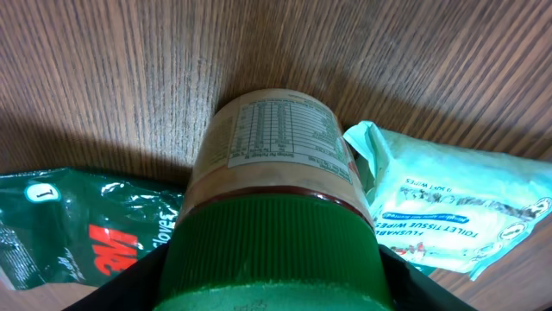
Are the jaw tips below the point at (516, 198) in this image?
yes
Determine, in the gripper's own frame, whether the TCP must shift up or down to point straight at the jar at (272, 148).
up
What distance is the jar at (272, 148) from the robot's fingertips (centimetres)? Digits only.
3.8
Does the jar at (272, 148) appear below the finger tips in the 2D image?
no
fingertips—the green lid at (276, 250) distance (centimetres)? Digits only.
3.6
